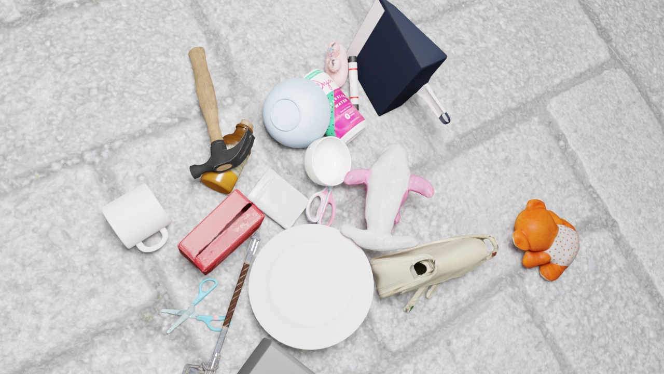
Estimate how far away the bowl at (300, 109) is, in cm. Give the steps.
Edges: (296, 78), (297, 148)
Physical span ≈ 14.7 cm
Span in the image = sqrt((297 - 296)^2 + (148 - 78)^2) = 70 px
Focal length ≈ 480 px
Distance = focal length * physical span / span in the image = 480 * 14.7 / 70 = 100.8 cm
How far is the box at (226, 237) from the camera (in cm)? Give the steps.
Edges: (191, 262), (252, 203)
Physical span ≈ 16.4 cm
Span in the image = sqrt((252 - 191)^2 + (262 - 203)^2) = 85 px
Distance = focal length * physical span / span in the image = 480 * 16.4 / 85 = 92.6 cm
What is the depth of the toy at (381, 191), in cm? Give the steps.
Edges: (390, 145), (389, 251)
Physical span ≈ 22.5 cm
Span in the image = sqrt((390 - 389)^2 + (251 - 145)^2) = 106 px
Distance = focal length * physical span / span in the image = 480 * 22.5 / 106 = 101.9 cm
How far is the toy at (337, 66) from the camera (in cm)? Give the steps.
Edges: (338, 42), (338, 86)
Physical span ≈ 10.0 cm
Span in the image = 86 - 42 = 44 px
Distance = focal length * physical span / span in the image = 480 * 10.0 / 44 = 109.1 cm
